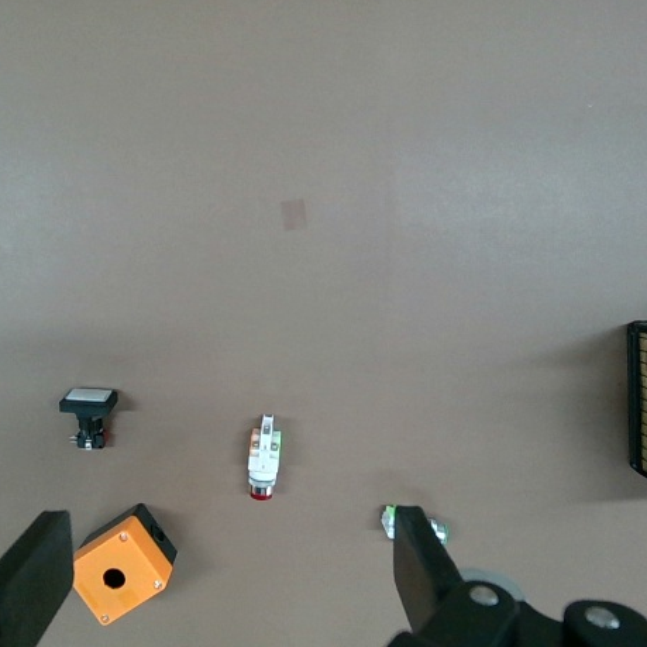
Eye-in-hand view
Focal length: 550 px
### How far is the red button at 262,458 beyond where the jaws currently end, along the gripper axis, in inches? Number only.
14.5

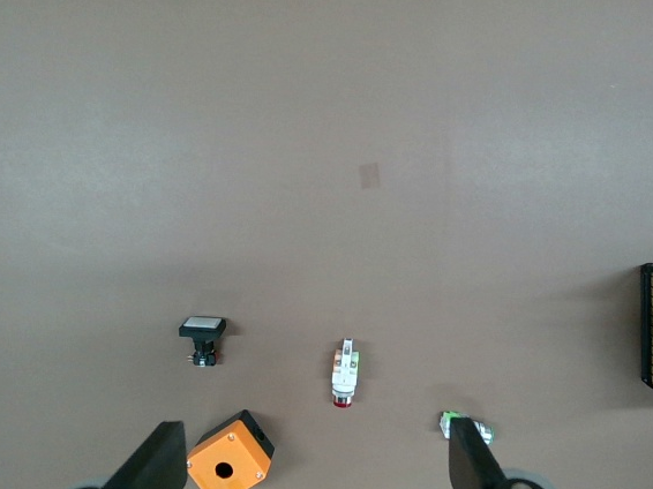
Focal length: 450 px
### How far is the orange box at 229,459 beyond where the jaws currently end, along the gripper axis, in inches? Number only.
13.8

